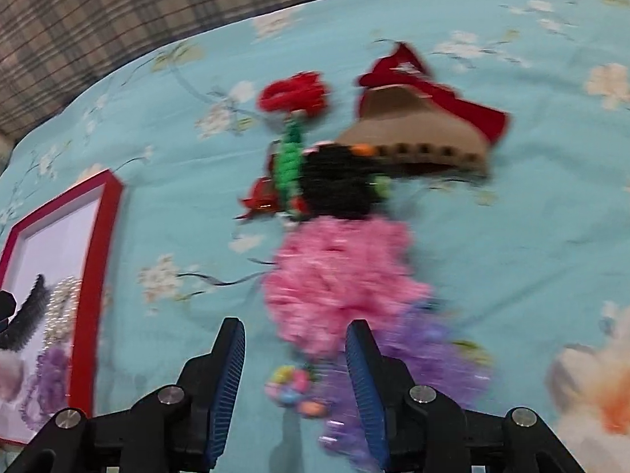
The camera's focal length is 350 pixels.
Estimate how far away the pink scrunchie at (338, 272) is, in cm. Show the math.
Physical span ≈ 8.3 cm
Edge pixels: (270, 316), (410, 239)
Span in the image = √((410 − 270)² + (316 − 239)²) = 160 px
Depth = focal length × physical span / span in the image = 350 × 8.3 / 160 = 18.2 cm
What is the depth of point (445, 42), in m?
0.263
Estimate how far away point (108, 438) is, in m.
0.064
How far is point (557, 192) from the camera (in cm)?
16.4
